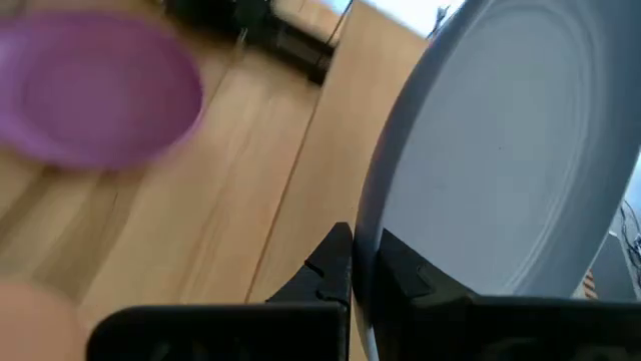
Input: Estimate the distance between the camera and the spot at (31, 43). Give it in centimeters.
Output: The depth is 32.8cm.
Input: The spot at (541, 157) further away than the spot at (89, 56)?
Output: No
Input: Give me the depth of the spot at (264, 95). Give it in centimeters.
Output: Estimated at 43.8cm.
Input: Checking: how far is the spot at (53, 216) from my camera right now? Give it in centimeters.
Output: Its depth is about 28.5cm.
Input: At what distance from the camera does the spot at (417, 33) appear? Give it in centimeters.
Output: That's 38.6cm.
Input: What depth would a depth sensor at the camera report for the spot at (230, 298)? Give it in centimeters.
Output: Its depth is about 32.0cm.
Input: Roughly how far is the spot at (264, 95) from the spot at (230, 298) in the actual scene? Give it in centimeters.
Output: It comes to 26.0cm.
